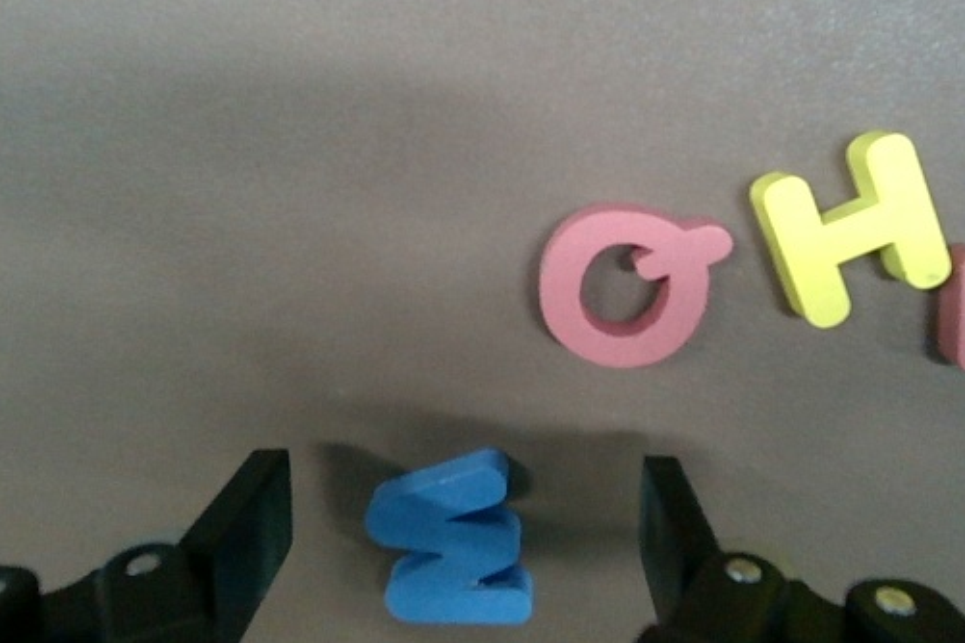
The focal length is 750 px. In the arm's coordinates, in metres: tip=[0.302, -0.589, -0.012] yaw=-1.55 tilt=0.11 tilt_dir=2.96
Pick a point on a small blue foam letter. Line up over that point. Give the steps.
Small blue foam letter: at (453, 541)
Spot straight below the gripper: (465, 504)
Error right in the image ≈ -0.001 m
Error up in the image ≈ -0.002 m
Image right, in the arm's axes = (cos(yaw), sin(yaw)) = (cos(-1.55), sin(-1.55)) = (0.021, -1.000)
Image up, in the arm's axes = (-sin(yaw), cos(yaw)) = (1.000, 0.021)
Move = error right × image right + error up × image up = -0.001 × (0.021, -1.000) + (-0.002) × (1.000, 0.021) = (-0.002, 0.001) m
Goal = tip + move = (0.302, -0.589) + (-0.002, 0.001) = (0.300, -0.588) m
Length of the move = √((-0.002)² + 0.001²) = 0.002 m
Lined up before moving (within 0.02 m)? 0.002 < 0.02, so yes
